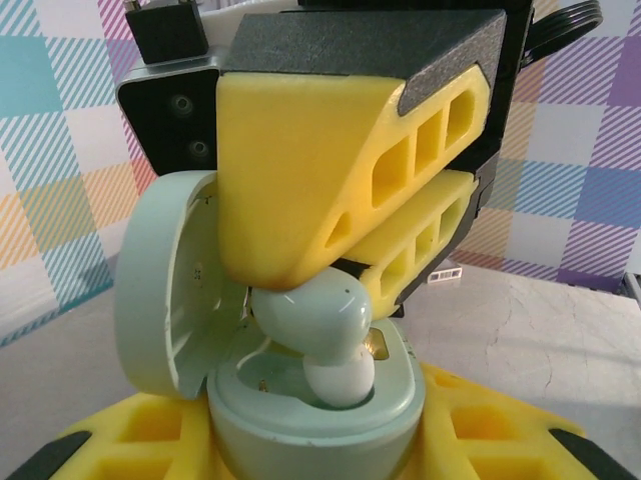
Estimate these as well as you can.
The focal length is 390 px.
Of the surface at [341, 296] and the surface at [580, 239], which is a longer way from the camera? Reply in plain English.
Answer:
The surface at [580, 239] is deeper.
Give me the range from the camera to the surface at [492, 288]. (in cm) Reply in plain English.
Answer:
I'd say 58.4 cm.
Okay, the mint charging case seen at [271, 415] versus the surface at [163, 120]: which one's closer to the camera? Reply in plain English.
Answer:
That would be the mint charging case seen at [271, 415].
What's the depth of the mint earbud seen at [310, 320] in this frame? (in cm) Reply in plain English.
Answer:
That's 6.1 cm.
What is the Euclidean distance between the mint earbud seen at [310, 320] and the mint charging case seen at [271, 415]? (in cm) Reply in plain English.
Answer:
My estimate is 1.5 cm.
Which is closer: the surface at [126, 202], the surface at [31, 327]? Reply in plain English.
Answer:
The surface at [31, 327] is the nearer one.
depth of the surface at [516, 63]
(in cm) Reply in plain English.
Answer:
Approximately 9.6 cm.
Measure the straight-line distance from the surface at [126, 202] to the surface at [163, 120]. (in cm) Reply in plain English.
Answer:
~56.1 cm
